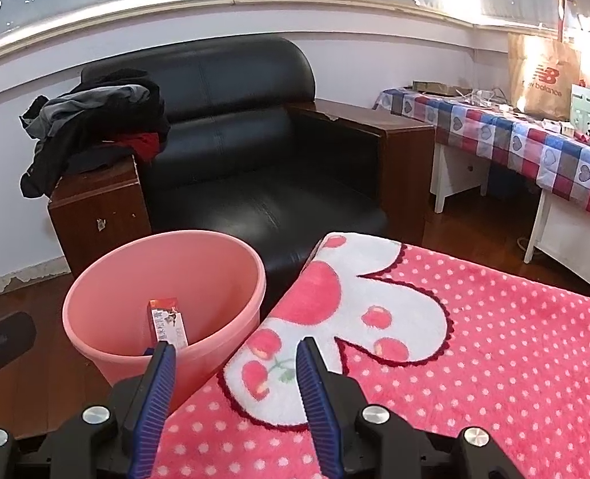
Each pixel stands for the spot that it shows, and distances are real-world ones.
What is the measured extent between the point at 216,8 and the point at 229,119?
0.47 meters

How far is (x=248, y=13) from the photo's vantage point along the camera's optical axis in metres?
1.15

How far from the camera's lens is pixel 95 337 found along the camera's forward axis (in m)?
0.36

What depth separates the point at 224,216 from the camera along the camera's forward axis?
0.87 metres

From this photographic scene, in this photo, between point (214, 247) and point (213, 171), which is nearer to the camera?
point (214, 247)

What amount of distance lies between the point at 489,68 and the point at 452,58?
281mm

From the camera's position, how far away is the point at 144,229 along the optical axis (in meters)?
0.61

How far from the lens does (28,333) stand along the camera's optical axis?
0.389 feet

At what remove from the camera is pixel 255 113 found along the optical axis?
1.14 meters

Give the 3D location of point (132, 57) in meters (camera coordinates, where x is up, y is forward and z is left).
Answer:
(0.642, 1.002, 0.531)

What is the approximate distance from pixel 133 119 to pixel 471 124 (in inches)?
48.60

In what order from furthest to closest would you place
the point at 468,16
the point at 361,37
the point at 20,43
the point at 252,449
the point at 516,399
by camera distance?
the point at 468,16
the point at 361,37
the point at 20,43
the point at 516,399
the point at 252,449

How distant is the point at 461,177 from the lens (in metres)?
1.62

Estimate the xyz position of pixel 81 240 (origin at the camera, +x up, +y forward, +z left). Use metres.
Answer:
(0.003, 0.563, 0.391)

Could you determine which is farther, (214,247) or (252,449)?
(214,247)

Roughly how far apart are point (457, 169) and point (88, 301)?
1.66 m

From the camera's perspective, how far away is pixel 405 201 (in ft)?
2.93

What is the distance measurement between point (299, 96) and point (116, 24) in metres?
0.71

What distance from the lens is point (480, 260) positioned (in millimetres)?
1277

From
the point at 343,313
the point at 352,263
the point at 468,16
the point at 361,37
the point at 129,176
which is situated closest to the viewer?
the point at 343,313

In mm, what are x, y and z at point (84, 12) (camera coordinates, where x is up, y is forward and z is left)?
(827, 885, 694)

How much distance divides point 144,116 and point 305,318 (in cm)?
67.0

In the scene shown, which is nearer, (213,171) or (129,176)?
(129,176)
